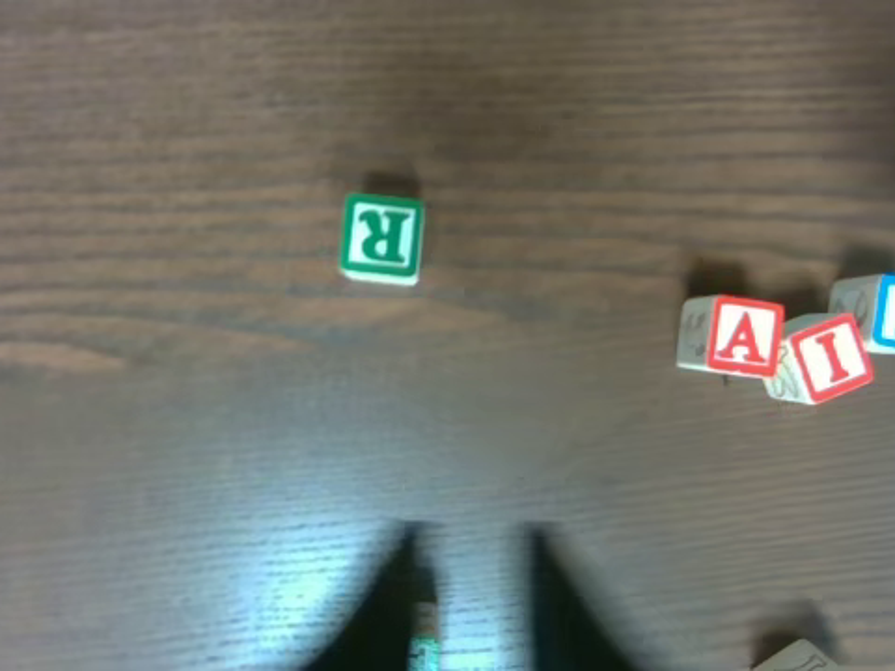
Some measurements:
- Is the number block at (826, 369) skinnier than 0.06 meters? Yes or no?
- yes
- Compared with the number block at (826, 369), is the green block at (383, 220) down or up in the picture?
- up
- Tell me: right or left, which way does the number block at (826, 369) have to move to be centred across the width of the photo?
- left
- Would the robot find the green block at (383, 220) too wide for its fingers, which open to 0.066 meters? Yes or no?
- no
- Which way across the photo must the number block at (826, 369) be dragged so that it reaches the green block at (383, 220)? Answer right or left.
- left
